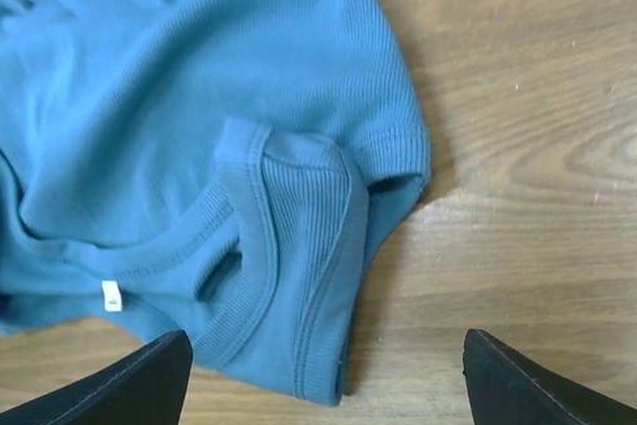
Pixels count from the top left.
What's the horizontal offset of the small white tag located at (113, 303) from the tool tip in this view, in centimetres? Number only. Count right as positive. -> -11.8
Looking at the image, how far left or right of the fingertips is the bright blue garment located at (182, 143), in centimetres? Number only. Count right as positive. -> -7.1
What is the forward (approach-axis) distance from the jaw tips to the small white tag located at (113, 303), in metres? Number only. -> 0.086
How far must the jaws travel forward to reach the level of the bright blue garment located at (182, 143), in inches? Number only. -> 5.0
